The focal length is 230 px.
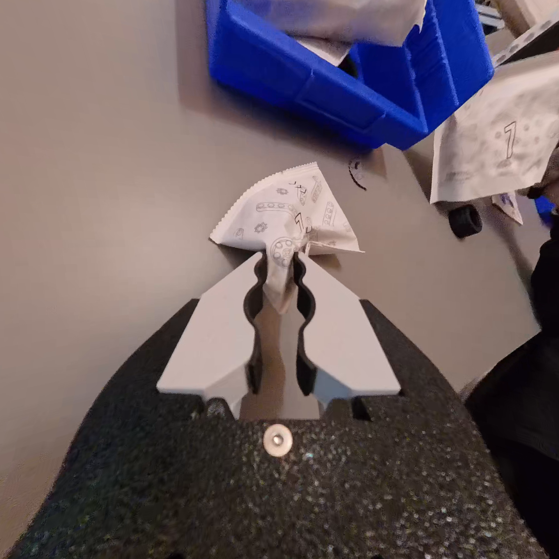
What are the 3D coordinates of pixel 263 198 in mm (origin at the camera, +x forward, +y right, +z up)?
(149, -10, 51)

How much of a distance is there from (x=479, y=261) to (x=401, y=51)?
0.294 metres

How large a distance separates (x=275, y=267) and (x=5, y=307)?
4.73 inches

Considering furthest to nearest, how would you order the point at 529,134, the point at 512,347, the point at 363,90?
the point at 512,347, the point at 529,134, the point at 363,90

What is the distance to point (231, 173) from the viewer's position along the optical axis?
0.168 metres

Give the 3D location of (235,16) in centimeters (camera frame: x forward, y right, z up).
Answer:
(12.6, -2.3, 14.1)

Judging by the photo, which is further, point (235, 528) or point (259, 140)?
point (259, 140)

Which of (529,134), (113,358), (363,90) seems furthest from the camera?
(529,134)

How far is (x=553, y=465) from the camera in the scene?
0.879 ft

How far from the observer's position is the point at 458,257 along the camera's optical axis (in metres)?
0.322

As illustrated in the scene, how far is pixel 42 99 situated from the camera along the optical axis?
12.0 cm

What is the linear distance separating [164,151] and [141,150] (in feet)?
0.041

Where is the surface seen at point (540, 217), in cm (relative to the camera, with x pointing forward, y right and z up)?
(60.0, 66.9, 15.9)

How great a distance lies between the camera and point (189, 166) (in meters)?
0.153

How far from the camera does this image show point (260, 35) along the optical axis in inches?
5.27

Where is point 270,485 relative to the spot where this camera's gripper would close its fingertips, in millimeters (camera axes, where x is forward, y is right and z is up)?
(-109, -2, -53)

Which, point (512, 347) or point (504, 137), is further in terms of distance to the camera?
point (512, 347)

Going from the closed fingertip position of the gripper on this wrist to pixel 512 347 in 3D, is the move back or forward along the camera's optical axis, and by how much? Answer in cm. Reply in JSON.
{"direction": "forward", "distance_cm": 20.2}

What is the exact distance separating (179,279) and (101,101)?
11.0cm

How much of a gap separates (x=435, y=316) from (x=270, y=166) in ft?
0.786

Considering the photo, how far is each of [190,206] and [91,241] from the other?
0.184ft

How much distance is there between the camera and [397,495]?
43 millimetres

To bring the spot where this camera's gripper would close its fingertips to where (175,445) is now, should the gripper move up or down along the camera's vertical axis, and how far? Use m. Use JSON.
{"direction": "down", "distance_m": 0.049}

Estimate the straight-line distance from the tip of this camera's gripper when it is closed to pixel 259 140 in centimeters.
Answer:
10.4

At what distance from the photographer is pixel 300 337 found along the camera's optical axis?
0.262 feet

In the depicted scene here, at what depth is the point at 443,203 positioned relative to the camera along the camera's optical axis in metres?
0.332

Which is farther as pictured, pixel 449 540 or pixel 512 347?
pixel 512 347
